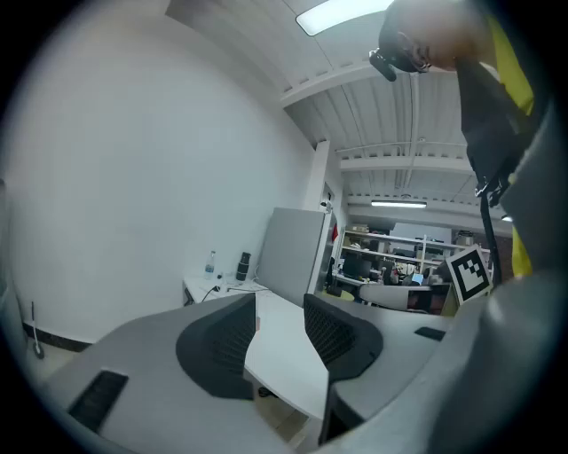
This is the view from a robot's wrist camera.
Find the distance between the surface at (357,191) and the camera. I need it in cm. 319.6 cm
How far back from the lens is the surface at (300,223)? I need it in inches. 43.9 in
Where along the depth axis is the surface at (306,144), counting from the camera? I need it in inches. 70.1 in
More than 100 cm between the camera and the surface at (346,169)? yes
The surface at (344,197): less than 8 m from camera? yes
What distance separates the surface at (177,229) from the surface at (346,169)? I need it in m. 2.581 m
